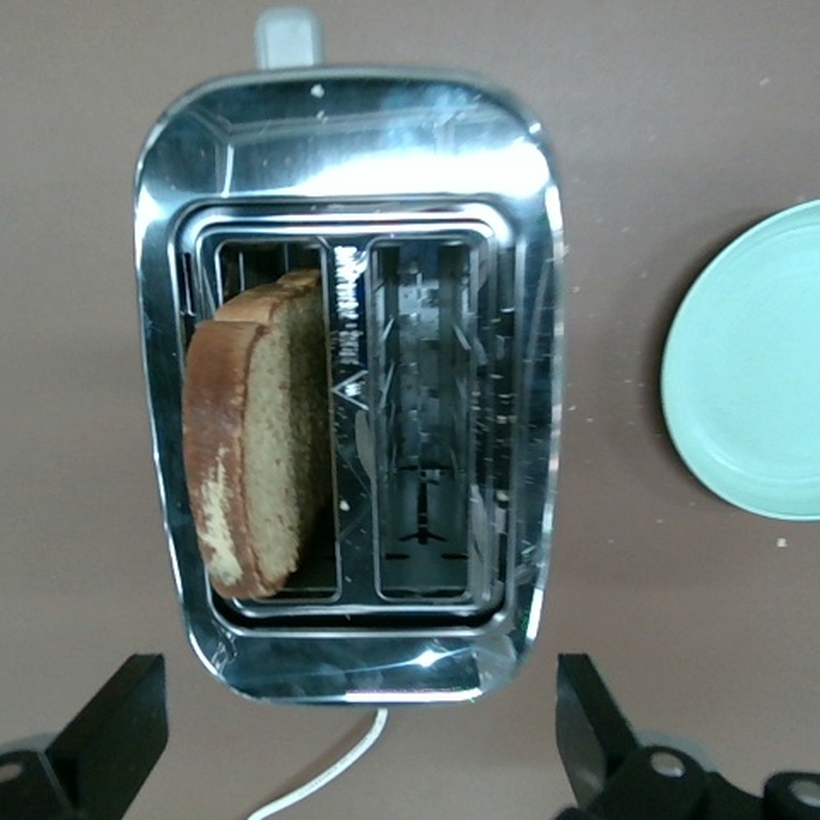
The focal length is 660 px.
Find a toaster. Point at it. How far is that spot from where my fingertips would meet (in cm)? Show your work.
Where the fingertips would meet: at (363, 667), depth ≈ 16.4 cm
Toaster: at (405, 183), depth ≈ 21.7 cm
Ahead = object depth − fingertip depth = 21.7 − 16.4 = 5.3 cm
Right of the fingertips ≈ 1.0 cm
Down from the fingertips ≈ -13.9 cm
Total distance = √(ahead² + right² + down²) = √(5.3² + 1.0² + (-13.9)²) = 14.9 cm
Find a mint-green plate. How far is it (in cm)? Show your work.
Pixel: (803, 366)
Edge pixels: (803, 205), (803, 518)
Size in pixels = 518 − 205 = 313 px
Actual size ≈ 19.4 cm
Distance from the camera = focal length × actual size / size in pixels = 660 × 19.4 / 313 = 40.9 cm
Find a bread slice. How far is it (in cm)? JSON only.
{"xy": [257, 439], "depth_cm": 21.3}
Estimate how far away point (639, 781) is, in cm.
10.0
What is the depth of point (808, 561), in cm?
45.4
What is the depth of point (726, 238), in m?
0.40
